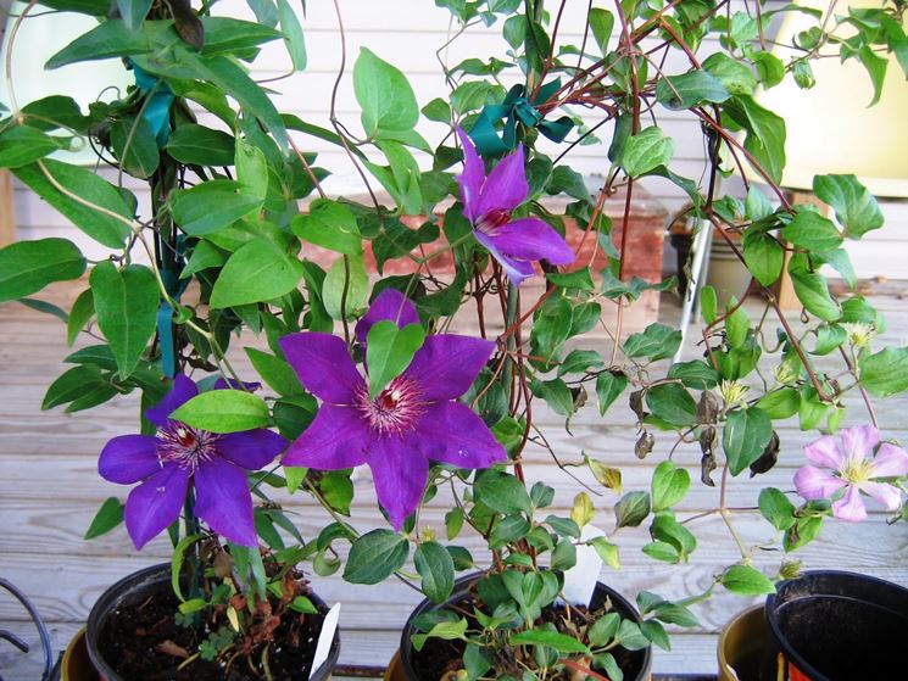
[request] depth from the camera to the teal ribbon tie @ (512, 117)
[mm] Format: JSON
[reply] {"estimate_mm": 826}
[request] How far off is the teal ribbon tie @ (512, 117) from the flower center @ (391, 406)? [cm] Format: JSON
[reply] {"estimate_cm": 20}
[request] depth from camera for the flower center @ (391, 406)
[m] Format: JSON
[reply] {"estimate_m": 0.78}
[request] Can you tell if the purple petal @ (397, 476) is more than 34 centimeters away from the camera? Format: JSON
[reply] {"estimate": true}
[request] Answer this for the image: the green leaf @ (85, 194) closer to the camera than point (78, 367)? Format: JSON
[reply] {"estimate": true}
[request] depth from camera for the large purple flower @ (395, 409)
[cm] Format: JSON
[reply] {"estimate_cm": 79}
